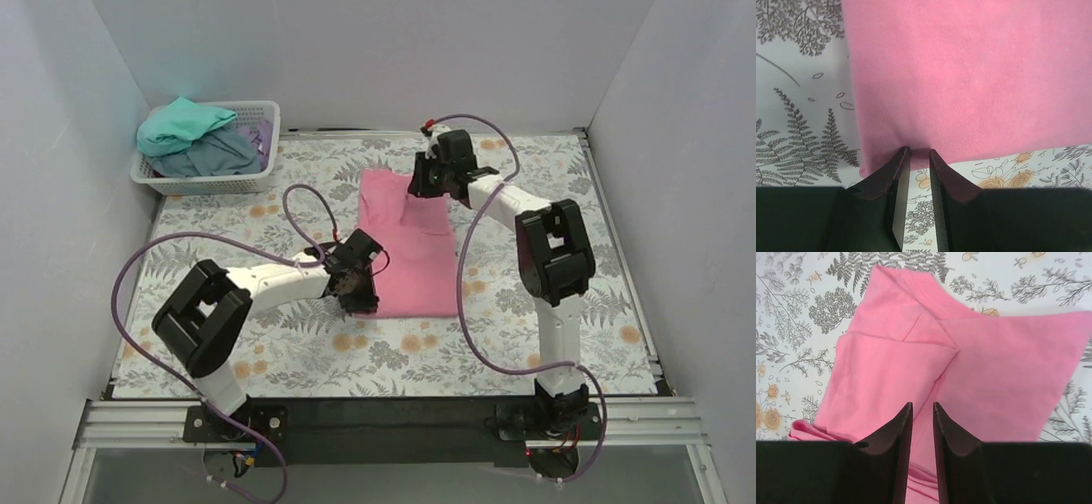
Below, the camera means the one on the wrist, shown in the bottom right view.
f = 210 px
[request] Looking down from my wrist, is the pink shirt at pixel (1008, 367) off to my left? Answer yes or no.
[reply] No
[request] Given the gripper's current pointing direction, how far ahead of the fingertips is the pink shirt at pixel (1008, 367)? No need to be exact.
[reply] 0.05 meters
